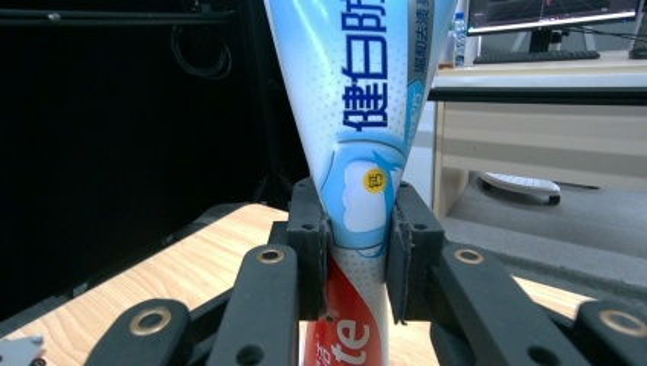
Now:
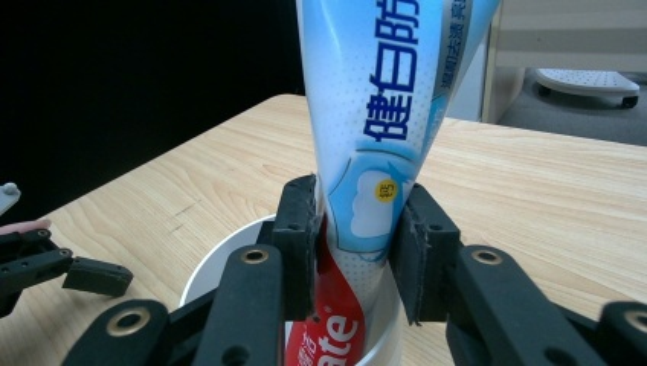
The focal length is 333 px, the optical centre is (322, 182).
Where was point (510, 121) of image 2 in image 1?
[459, 210]
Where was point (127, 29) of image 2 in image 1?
[111, 121]
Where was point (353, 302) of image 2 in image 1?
moved
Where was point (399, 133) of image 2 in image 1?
moved
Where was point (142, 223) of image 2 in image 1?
hidden
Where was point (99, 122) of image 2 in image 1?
[69, 206]
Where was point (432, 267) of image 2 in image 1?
on the gripper
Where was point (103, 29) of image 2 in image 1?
[88, 122]
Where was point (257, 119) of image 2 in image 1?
[229, 229]
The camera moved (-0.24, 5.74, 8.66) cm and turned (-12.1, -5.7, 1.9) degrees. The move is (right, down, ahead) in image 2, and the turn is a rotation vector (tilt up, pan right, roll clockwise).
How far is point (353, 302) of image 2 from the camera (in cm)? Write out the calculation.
Same point in image 1: it moved, so can't triangulate
Estimated depth ≈ 8.8 cm
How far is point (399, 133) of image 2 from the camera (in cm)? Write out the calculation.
Same point in image 1: it moved, so can't triangulate
Estimated depth ≈ 7.1 cm
